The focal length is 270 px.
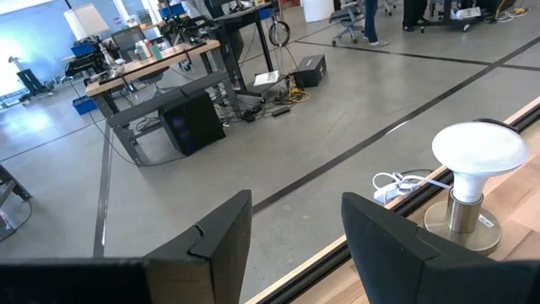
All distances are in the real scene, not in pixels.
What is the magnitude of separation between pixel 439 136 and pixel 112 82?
2.541 m

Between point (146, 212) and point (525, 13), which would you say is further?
point (525, 13)

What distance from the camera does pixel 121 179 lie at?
8.576 ft

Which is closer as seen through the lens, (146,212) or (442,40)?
(146,212)

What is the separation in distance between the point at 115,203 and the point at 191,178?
0.690 meters

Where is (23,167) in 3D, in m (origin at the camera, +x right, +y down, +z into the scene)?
(-3.220, 0.171, 3.492)

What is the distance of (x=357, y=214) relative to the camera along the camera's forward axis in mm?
90

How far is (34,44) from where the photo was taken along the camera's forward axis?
4694 mm

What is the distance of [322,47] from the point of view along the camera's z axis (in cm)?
433.8

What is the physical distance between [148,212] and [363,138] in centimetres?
176.0

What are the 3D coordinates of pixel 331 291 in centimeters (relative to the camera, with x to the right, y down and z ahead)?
(8.5, 19.9, 39.4)

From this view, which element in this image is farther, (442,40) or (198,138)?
(442,40)

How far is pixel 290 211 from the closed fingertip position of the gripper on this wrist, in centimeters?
165.2

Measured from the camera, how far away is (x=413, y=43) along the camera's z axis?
353.2cm

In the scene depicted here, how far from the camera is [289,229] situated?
5.286 ft

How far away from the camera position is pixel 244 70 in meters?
3.968

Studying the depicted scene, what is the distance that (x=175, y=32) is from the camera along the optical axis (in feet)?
8.741

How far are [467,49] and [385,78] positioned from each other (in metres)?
1.017

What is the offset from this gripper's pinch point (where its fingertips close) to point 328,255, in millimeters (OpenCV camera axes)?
(78, 139, 316)

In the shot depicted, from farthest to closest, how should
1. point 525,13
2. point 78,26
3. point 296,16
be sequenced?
point 296,16 → point 525,13 → point 78,26

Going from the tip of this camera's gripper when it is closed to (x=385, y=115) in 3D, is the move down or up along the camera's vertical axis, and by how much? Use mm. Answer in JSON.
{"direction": "up", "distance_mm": 355}

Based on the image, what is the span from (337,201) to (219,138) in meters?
1.472

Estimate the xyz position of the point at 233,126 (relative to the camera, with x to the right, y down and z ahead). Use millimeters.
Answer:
(-416, -299, 2914)

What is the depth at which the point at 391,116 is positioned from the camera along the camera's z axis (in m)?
2.303

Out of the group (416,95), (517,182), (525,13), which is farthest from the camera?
(525,13)

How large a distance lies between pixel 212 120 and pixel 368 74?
1.834 m

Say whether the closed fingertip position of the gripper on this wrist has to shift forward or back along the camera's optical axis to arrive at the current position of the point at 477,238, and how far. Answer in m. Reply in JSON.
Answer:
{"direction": "forward", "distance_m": 0.277}
